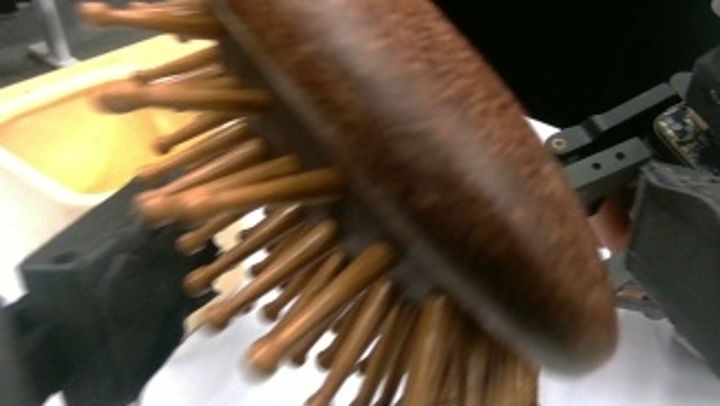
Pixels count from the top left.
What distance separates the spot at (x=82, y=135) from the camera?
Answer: 237mm
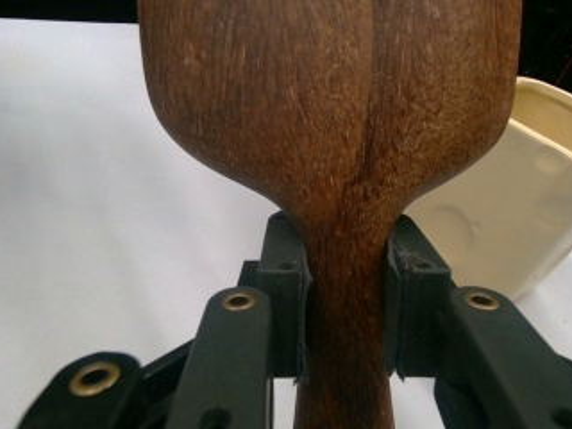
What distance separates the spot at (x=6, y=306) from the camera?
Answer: 186mm
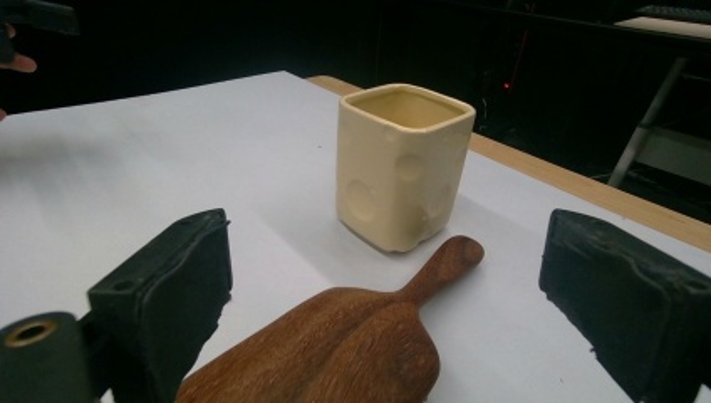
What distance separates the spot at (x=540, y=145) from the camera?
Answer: 1745mm
